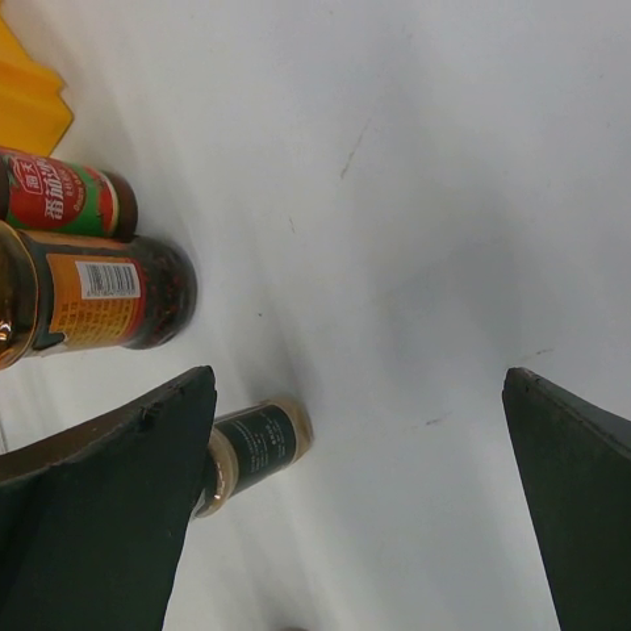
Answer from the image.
[request] From fingertips to the sauce bottle at [30, 191], what's the distance?
(A) 0.40 meters (B) 0.11 meters (C) 0.21 meters
[reply] (C) 0.21 meters
